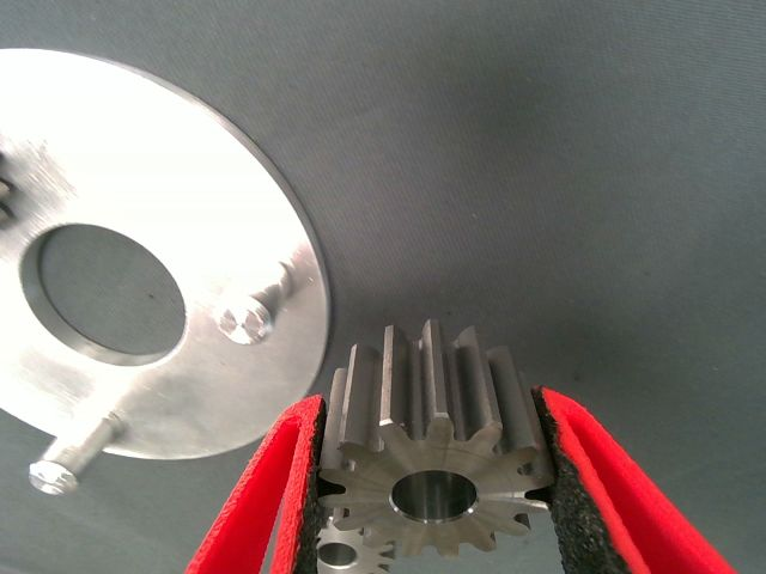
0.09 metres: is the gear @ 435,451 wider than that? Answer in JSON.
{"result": false}
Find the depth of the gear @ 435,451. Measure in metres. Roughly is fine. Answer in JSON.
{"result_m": 0.08}
